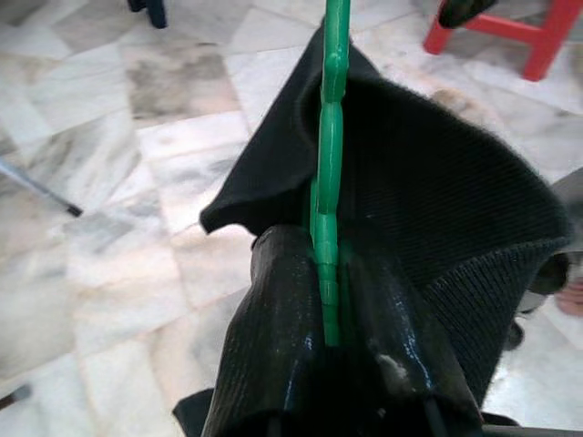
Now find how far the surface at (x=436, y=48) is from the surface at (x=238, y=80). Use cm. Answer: Estimated: 61.0 cm.
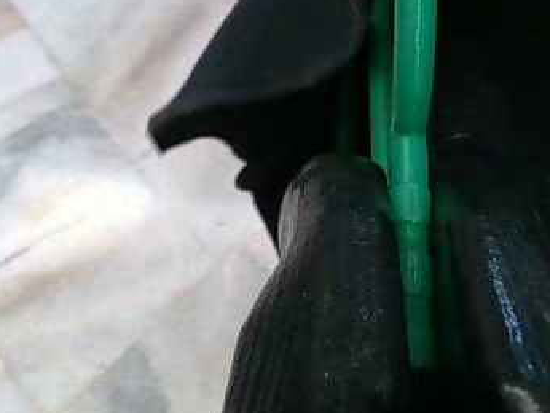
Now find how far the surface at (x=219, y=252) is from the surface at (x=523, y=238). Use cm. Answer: Estimated: 83.7 cm.
